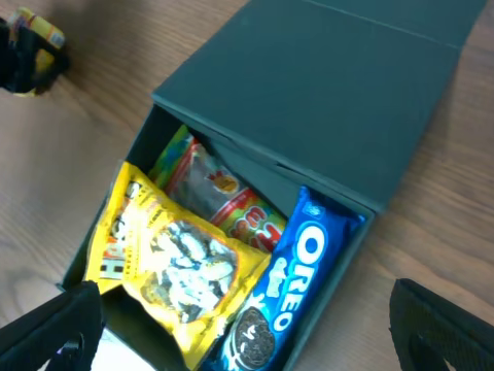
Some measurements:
Quick one: fingertip distance to the blue Oreo pack at column 322, row 223?
1: 13 in
2: 7 in

2

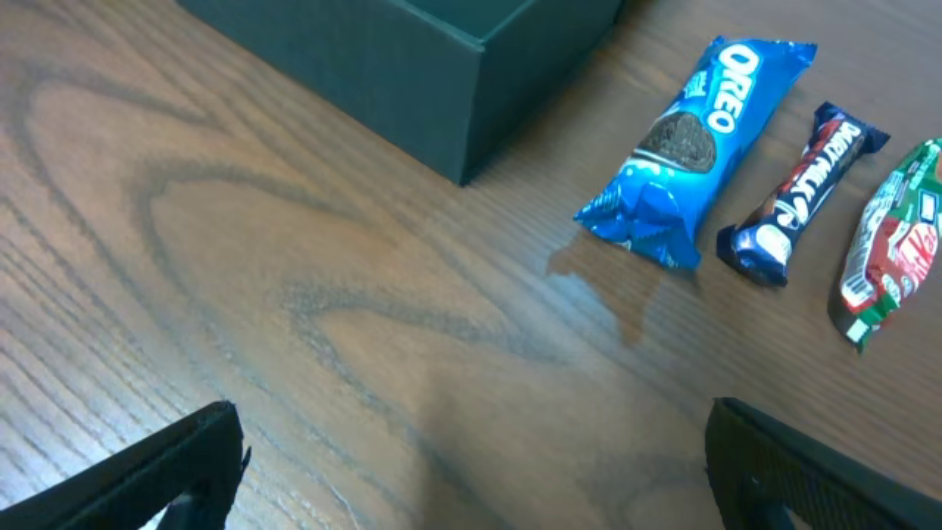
Quick one: fingertip distance to the green-and-red packet at column 891, row 255?
1: 20 in
2: 13 in
3: 9 in

3

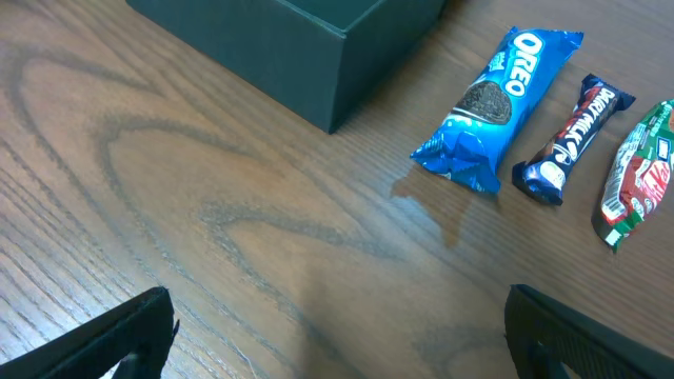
Quick one: fingertip distance to the green-and-red packet at column 639, row 174?
1: 42 in
2: 20 in
3: 4 in
4: 9 in

4

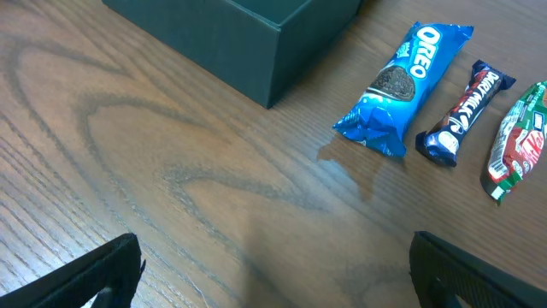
Quick one: fingertip distance to the green-and-red packet at column 519, row 142?
1: 9 in
2: 16 in

1

